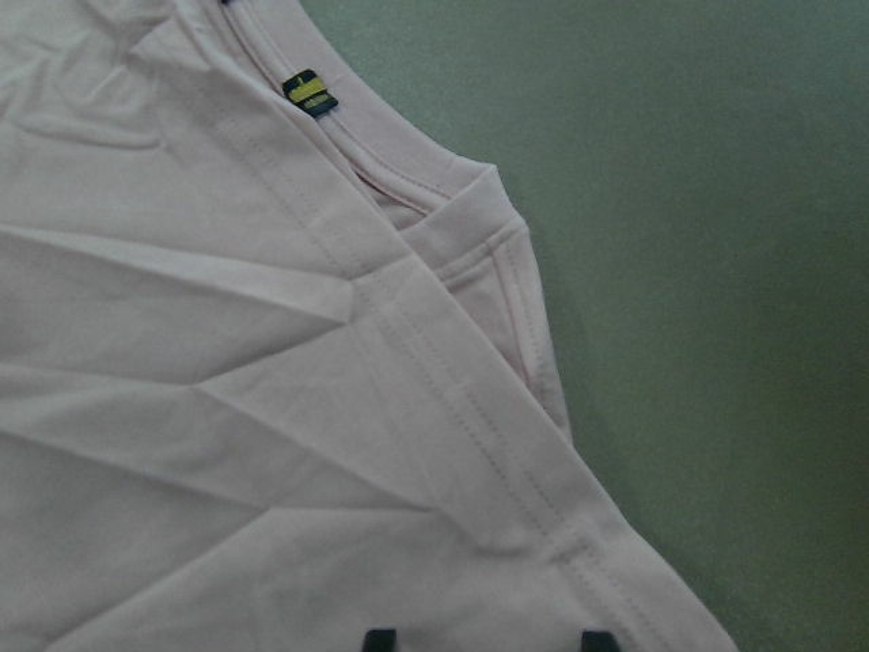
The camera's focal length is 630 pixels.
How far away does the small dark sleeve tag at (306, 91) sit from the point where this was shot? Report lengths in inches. 8.0 in.
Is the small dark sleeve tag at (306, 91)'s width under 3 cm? Yes.
